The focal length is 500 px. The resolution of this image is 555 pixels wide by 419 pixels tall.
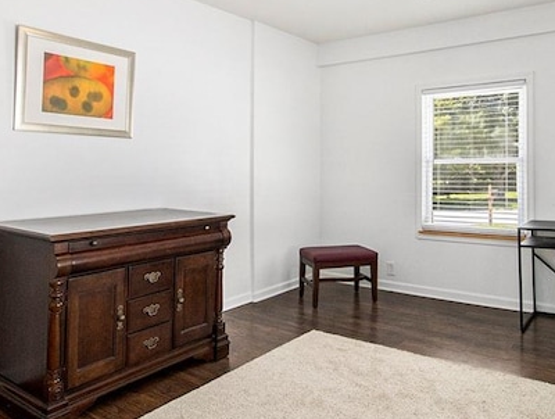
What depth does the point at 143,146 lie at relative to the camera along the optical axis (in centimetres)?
377

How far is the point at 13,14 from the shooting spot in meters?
2.94

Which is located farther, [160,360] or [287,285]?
[287,285]

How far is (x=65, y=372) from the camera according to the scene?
2.62 meters

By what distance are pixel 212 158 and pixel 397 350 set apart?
213cm

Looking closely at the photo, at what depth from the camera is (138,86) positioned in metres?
3.69

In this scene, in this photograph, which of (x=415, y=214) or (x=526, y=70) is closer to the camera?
(x=526, y=70)

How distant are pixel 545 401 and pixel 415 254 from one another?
2388 millimetres

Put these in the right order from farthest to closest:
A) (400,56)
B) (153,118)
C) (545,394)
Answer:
(400,56) → (153,118) → (545,394)

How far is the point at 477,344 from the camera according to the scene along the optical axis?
358 centimetres

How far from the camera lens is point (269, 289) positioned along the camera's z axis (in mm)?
4941

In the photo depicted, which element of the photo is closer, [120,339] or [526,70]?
[120,339]

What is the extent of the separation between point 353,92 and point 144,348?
3462 millimetres

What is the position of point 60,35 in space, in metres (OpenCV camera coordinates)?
(-1.37, -1.10, 3.16)

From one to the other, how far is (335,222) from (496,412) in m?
3.15

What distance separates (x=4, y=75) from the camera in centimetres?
293

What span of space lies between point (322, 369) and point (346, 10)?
294 cm

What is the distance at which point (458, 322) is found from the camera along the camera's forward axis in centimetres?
409

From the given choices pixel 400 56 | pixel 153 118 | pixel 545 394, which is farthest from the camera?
pixel 400 56

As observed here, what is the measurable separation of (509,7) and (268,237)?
302cm

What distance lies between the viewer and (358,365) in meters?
3.22

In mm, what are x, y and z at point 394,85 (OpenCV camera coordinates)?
(1198, -1269, 5004)

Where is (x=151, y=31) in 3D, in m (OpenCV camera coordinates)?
(-0.95, -1.35, 3.75)
